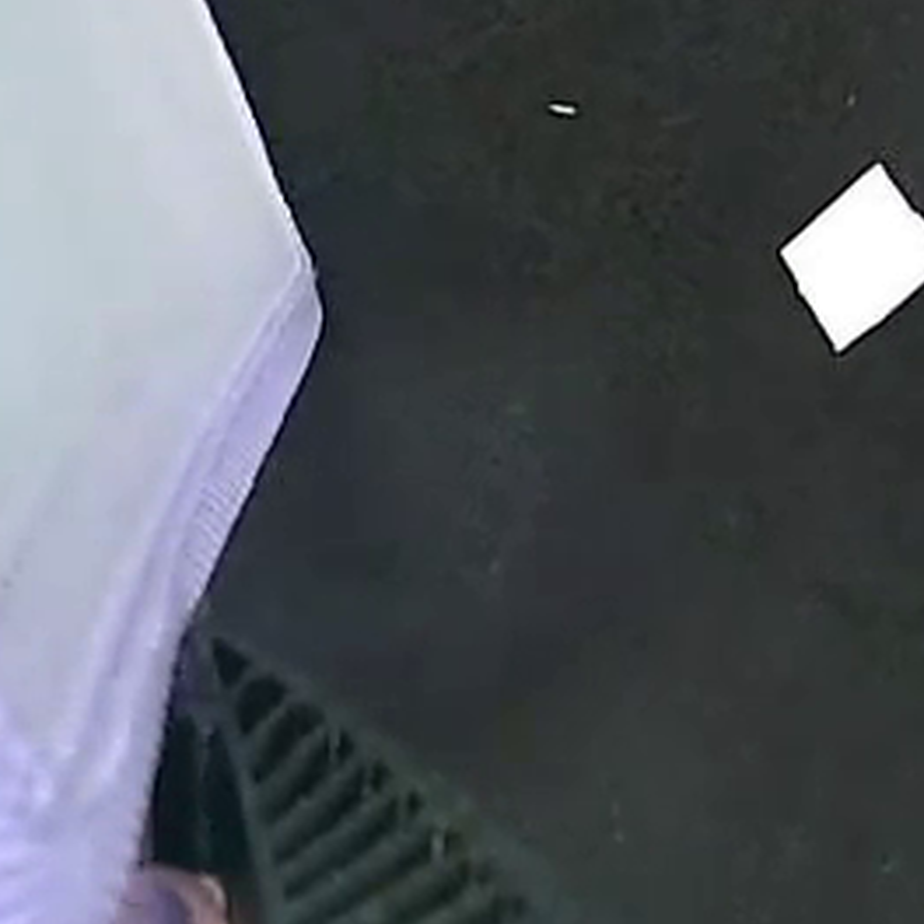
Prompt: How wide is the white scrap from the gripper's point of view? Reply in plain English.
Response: The span of the white scrap from edge to edge is 1.0 inches.

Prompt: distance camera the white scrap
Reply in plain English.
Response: The z-distance from the camera to the white scrap is 10.7 inches.

